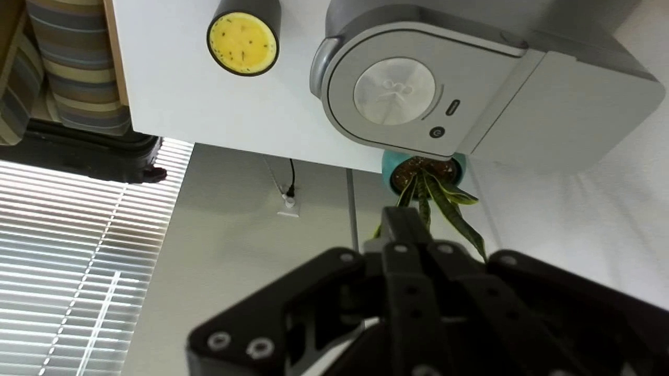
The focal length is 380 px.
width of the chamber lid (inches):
2.4
